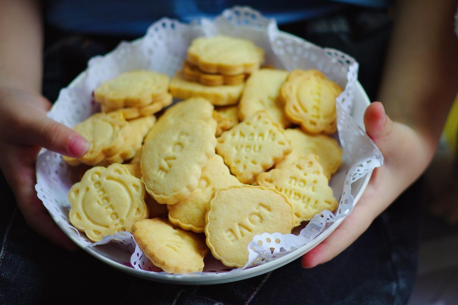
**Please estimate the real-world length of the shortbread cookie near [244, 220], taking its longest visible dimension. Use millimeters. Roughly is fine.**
~53 millimeters

